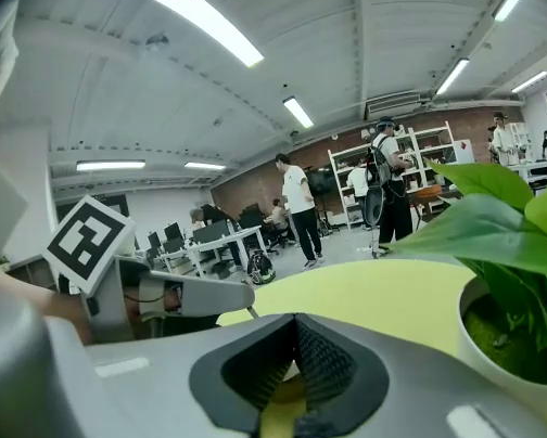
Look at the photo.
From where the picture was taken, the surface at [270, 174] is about 4534 millimetres away.
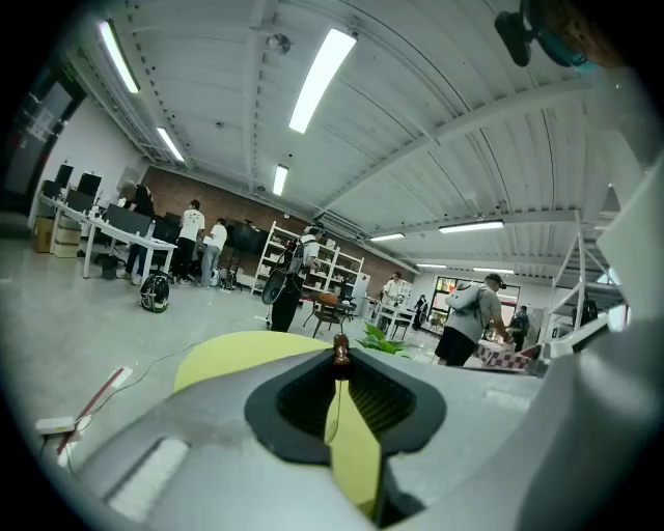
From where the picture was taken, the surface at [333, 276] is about 4385 millimetres away.
